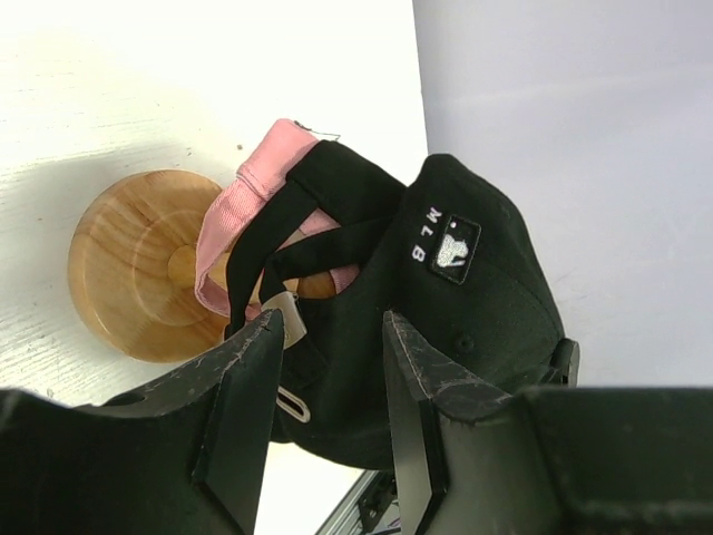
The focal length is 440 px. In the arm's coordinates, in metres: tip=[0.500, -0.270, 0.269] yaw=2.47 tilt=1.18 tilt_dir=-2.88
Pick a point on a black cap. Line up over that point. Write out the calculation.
Black cap: pixel (439, 245)
Spot straight below the gripper: (42, 286)
Gap right in the picture ~ 0.059 m
Gap up in the picture ~ 0.027 m
Picture right, in the arm's axes = (cos(yaw), sin(yaw)) = (cos(2.47), sin(2.47)) = (-0.783, 0.622)
Picture up, in the arm's axes = (-sin(yaw), cos(yaw)) = (-0.622, -0.783)
Move = gap right * picture right + gap up * picture up = 0.059 * (-0.783, 0.622) + 0.027 * (-0.622, -0.783) = (-0.063, 0.016) m
New position = tip + move = (0.500, -0.270) + (-0.063, 0.016) = (0.437, -0.254) m
Distance to move = sqrt((-0.063)**2 + 0.016**2) = 0.065 m
Lined up to begin with (within 0.02 m)? 0.065 >= 0.02, so no
